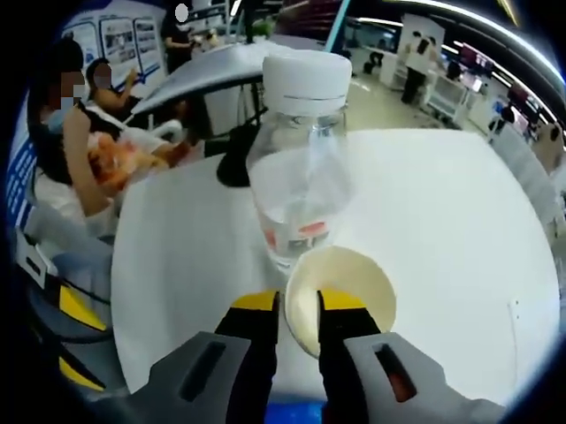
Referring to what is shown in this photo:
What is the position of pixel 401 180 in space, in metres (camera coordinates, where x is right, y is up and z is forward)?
(0.173, 0.042, 0.257)

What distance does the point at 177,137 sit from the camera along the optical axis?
669 mm

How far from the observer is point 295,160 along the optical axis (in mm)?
69

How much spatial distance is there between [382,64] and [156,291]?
4.04 metres

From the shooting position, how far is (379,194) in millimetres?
238

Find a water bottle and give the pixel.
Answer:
(300,168)

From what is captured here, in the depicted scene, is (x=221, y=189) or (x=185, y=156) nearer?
(x=221, y=189)

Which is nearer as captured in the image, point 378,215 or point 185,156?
point 378,215

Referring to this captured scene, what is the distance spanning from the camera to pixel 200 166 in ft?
0.88

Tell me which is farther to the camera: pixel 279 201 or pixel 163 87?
pixel 163 87

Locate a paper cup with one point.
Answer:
[340, 287]

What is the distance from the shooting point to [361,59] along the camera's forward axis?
2.78 meters

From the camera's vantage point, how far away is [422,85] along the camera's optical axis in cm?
182.8

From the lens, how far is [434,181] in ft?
0.85

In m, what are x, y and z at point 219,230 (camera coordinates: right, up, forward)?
(-0.083, -0.026, 0.204)

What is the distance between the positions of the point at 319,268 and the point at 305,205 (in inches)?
1.88

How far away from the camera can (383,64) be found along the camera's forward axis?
2414mm

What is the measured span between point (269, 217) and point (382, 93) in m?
3.42

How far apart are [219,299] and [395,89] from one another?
3.88 m

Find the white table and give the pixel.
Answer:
[460,203]
